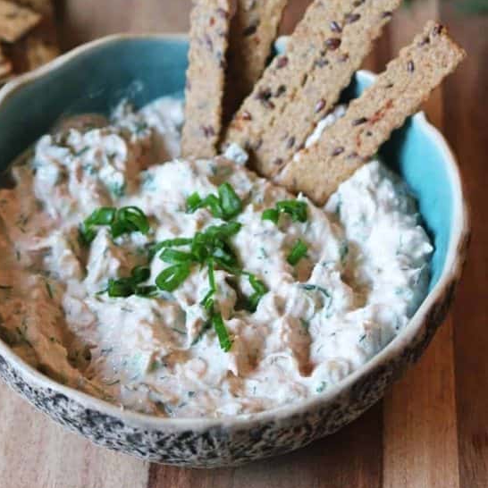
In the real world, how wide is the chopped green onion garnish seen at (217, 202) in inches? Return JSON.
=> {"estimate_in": 0.4}
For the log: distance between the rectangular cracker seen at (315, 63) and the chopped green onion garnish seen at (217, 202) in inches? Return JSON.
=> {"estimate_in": 1.9}
